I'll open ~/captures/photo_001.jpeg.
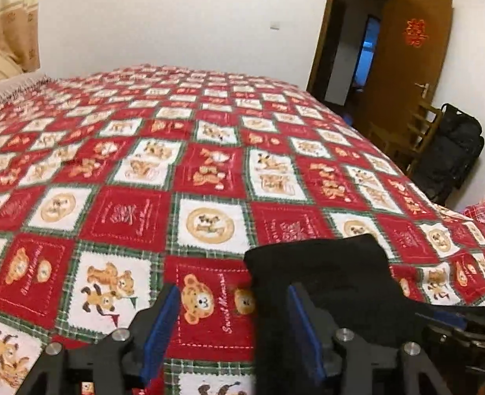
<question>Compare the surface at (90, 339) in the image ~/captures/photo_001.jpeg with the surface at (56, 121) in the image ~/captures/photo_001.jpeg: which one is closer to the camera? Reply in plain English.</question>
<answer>Between the surface at (90, 339) in the image ~/captures/photo_001.jpeg and the surface at (56, 121) in the image ~/captures/photo_001.jpeg, the lens is nearest to the surface at (90, 339) in the image ~/captures/photo_001.jpeg.</answer>
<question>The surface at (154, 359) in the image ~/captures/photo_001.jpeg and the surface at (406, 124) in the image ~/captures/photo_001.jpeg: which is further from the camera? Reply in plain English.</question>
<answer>Comparing how far the surface at (154, 359) in the image ~/captures/photo_001.jpeg and the surface at (406, 124) in the image ~/captures/photo_001.jpeg are from the camera, the farther is the surface at (406, 124) in the image ~/captures/photo_001.jpeg.</answer>
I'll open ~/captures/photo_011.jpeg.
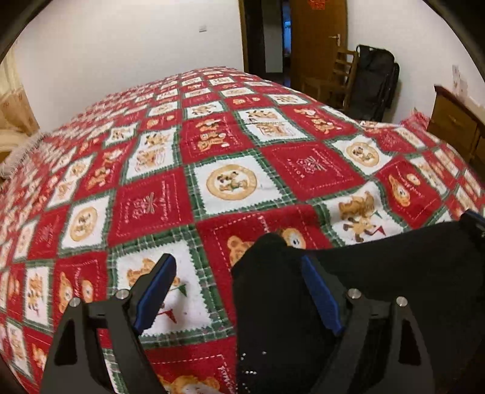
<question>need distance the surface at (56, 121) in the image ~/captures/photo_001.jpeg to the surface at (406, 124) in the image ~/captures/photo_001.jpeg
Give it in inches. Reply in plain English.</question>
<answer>In the real scene, the surface at (56, 121) in the image ~/captures/photo_001.jpeg and the surface at (406, 124) in the image ~/captures/photo_001.jpeg are separated by 96.4 in, point to point.</answer>
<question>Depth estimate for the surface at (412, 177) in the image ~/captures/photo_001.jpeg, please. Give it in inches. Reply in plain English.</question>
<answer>The distance between the camera and the surface at (412, 177) in the image ~/captures/photo_001.jpeg comes out to 66.6 in.</answer>
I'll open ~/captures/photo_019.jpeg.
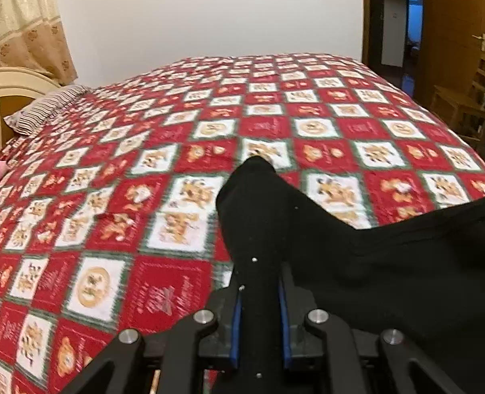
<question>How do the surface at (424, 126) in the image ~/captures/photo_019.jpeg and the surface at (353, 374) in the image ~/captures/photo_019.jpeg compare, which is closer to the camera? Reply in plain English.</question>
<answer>Out of the surface at (424, 126) in the image ~/captures/photo_019.jpeg and the surface at (353, 374) in the image ~/captures/photo_019.jpeg, closest to the camera is the surface at (353, 374) in the image ~/captures/photo_019.jpeg.</answer>
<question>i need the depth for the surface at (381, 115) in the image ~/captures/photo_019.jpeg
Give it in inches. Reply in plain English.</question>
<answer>Looking through the camera, the surface at (381, 115) in the image ~/captures/photo_019.jpeg is about 18.6 in away.</answer>
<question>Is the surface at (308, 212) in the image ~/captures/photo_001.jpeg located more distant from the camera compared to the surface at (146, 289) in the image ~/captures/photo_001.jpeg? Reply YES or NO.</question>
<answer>YES</answer>
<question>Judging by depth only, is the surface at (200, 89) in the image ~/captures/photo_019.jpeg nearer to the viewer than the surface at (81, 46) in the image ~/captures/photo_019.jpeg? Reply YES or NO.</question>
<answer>YES</answer>
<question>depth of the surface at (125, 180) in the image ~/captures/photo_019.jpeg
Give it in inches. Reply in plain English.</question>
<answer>The distance between the lens and the surface at (125, 180) in the image ~/captures/photo_019.jpeg is 15.3 in.</answer>
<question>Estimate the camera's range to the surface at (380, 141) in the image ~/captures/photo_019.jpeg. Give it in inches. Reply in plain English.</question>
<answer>In camera coordinates, the surface at (380, 141) in the image ~/captures/photo_019.jpeg has a depth of 15.3 in.</answer>
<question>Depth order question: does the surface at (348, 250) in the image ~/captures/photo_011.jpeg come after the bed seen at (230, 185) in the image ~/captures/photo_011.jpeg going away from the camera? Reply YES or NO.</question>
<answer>NO</answer>
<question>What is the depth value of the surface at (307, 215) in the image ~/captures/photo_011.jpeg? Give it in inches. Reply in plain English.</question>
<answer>The depth at the surface at (307, 215) in the image ~/captures/photo_011.jpeg is 5.7 in.</answer>
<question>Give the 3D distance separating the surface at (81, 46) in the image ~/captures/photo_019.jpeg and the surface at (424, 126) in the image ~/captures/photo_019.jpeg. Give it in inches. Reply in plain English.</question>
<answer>Measured in 3D, the distance from the surface at (81, 46) in the image ~/captures/photo_019.jpeg to the surface at (424, 126) in the image ~/captures/photo_019.jpeg is 91.4 in.</answer>
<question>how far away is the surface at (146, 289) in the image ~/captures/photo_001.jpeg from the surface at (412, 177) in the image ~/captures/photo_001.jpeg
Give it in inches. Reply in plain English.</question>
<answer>Between the surface at (412, 177) in the image ~/captures/photo_001.jpeg and the surface at (146, 289) in the image ~/captures/photo_001.jpeg, the distance is 85.9 in.</answer>
